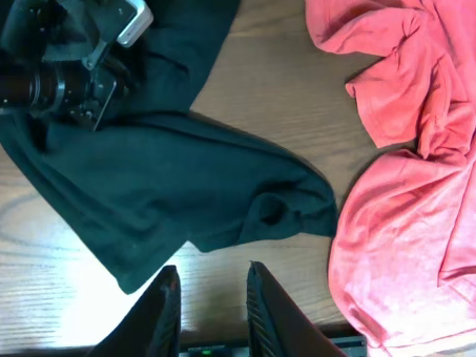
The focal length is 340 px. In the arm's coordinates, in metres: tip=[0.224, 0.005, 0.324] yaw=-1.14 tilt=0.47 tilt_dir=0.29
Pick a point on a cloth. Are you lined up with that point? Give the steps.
Cloth: pixel (162, 182)
Going straight down, the gripper lands at: (194, 205)
Error right in the image: about -0.039 m
Error up in the image: about 0.029 m
Image right, in the arm's axes = (cos(yaw), sin(yaw)) = (cos(-1.14), sin(-1.14)) = (0.418, -0.909)
Image up, in the arm's axes = (-sin(yaw), cos(yaw)) = (0.909, 0.418)
Move = error right * image right + error up * image up = -0.039 * (0.418, -0.909) + 0.029 * (0.909, 0.418) = (0.010, 0.048) m
Goal = tip + move = (0.224, 0.005) + (0.010, 0.048) = (0.234, 0.053) m
Distance to move = sqrt(0.010^2 + 0.048^2) = 0.049 m
Lined up (within 0.02 m)? 0.049 >= 0.02, so no
